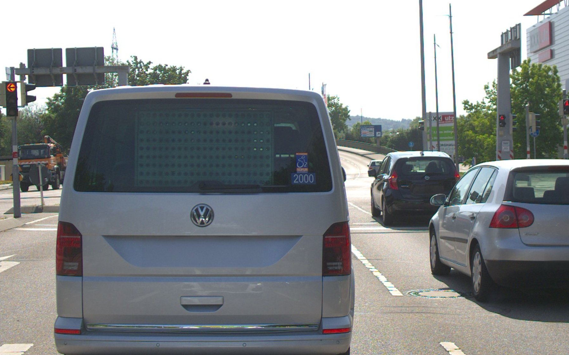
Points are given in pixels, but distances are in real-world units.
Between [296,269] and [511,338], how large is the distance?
135 inches

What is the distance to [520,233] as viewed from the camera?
10.4 meters

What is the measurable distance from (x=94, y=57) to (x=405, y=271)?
39.8 m

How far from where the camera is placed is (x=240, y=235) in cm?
647

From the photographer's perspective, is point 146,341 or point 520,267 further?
point 520,267

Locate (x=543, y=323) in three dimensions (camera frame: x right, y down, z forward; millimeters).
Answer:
(2361, 1323, 9975)

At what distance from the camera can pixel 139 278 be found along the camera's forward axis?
623 centimetres

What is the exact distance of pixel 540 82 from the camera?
7130cm

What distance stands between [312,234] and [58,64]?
47441mm

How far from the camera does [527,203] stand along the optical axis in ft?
34.6

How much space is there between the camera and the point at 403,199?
858 inches

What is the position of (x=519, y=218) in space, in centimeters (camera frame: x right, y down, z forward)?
(225, 39, 1048)

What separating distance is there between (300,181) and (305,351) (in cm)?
96

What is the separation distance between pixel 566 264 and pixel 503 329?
1246mm

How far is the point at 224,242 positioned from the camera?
6275mm

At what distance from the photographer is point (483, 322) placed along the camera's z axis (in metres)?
9.97

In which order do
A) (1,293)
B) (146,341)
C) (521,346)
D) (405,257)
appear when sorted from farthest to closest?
(405,257), (1,293), (521,346), (146,341)

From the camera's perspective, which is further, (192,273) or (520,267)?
(520,267)

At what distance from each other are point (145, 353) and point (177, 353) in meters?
0.20

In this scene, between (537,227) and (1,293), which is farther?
(1,293)

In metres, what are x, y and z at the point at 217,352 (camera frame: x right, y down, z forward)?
(-0.38, 0.98, 6.14)

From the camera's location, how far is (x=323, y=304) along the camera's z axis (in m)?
6.28

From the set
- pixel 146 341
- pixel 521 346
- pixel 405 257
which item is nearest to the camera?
pixel 146 341
